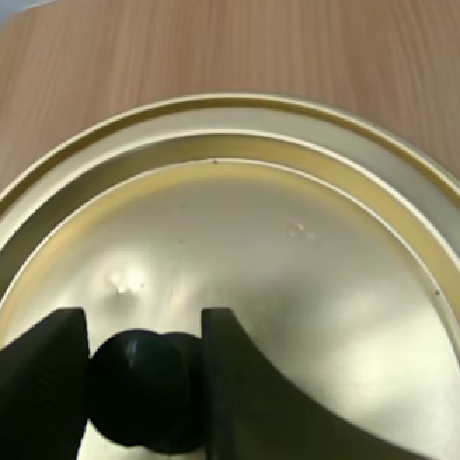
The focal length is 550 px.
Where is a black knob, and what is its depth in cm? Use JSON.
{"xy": [142, 386], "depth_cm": 11.0}
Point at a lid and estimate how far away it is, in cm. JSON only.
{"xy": [282, 211], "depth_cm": 15.3}
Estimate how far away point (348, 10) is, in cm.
32.0
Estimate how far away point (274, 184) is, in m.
0.16
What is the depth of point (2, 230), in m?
0.17
